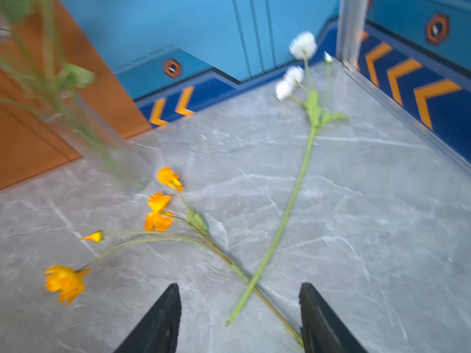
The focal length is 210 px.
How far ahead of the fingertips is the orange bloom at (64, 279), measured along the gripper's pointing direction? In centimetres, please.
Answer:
11.7 cm along the approach axis.
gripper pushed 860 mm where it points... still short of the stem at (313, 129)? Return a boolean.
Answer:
false
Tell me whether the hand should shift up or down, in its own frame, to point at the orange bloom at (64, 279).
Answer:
Move the gripper down.
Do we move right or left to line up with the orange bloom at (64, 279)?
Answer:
Easy: left.
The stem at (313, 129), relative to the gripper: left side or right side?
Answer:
The stem at (313, 129)? right.
